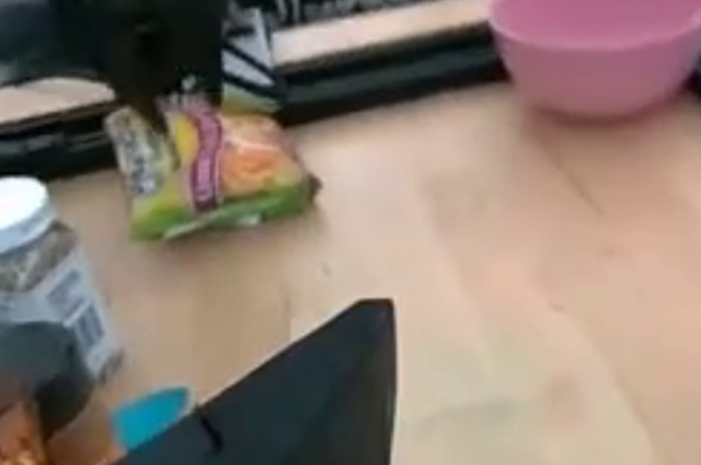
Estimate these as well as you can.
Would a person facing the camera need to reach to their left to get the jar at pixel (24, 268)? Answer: No
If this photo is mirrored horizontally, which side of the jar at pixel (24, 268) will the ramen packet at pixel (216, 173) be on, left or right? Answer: Left
